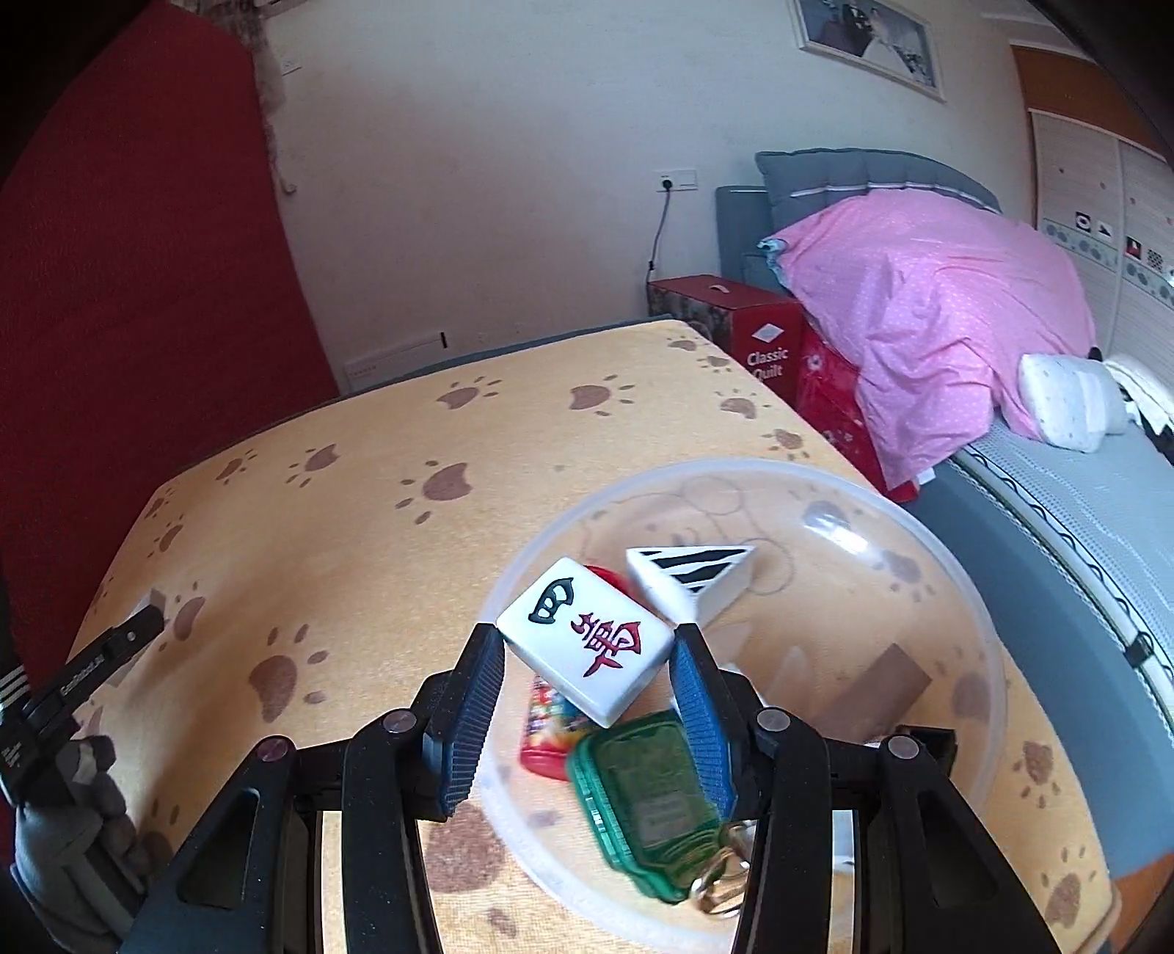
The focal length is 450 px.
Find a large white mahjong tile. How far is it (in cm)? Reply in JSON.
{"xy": [580, 661], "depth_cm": 10.5}
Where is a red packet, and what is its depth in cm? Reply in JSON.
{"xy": [547, 734], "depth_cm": 14.3}
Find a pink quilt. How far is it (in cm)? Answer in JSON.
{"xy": [940, 294], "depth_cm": 69.9}
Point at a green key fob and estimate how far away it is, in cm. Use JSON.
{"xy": [646, 793], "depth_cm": 11.9}
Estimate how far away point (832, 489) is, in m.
0.213
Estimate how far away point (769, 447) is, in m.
0.294
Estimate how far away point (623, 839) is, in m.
0.108
